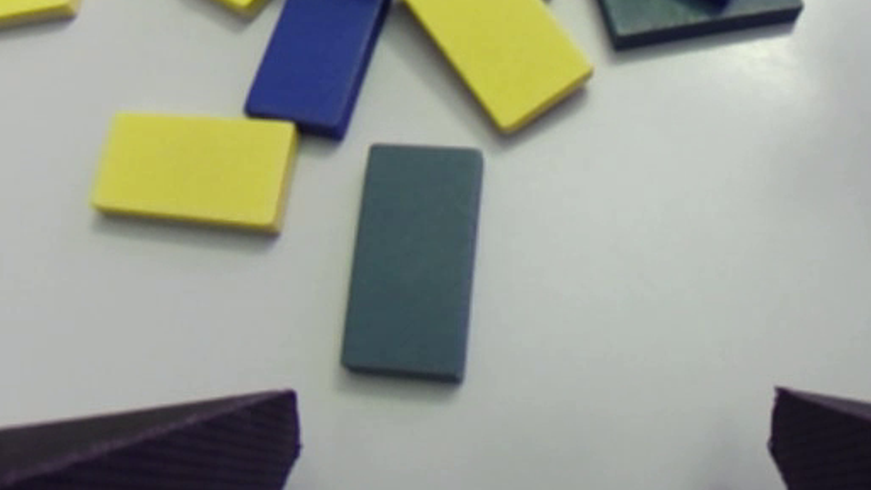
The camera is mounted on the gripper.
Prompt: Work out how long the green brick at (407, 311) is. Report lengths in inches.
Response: It comes to about 1.6 inches.

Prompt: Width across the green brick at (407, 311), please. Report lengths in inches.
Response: 0.8 inches, roughly.

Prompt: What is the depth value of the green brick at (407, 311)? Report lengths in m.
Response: Looks like 0.132 meters.

